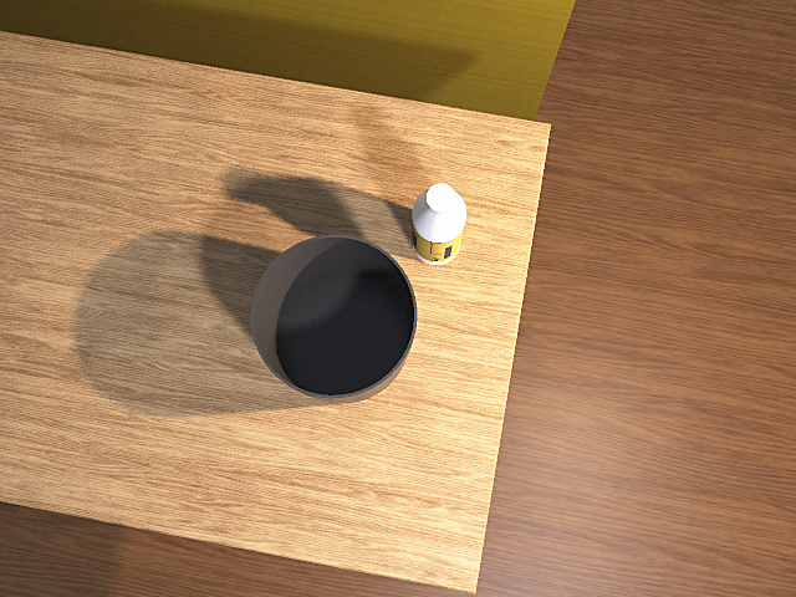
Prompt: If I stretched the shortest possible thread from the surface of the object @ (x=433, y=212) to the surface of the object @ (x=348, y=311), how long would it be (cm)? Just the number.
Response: 4

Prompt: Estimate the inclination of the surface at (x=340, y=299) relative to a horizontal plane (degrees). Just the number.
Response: 0

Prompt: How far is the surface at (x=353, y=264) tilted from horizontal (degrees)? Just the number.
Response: 86

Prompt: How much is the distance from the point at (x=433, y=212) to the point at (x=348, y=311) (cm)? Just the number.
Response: 20

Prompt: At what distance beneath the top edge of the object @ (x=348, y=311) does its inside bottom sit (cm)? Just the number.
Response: 12

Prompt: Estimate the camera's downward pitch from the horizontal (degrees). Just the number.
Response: 78

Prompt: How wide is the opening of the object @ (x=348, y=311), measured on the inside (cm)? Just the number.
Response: 17

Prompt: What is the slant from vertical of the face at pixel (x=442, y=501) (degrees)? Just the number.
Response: 90

